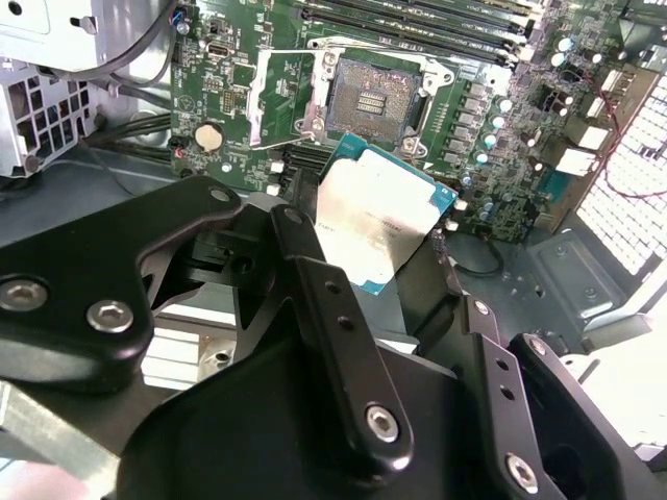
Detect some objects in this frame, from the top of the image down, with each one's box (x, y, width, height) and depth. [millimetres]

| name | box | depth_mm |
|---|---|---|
| green motherboard | [171, 0, 461, 242] | 291 |
| black cable | [52, 0, 125, 80] | 231 |
| black cable | [110, 28, 67, 61] | 306 |
| metal CPU socket | [325, 58, 96, 85] | 293 |
| black cable | [118, 85, 53, 25] | 311 |
| black cable | [453, 238, 51, 40] | 320 |

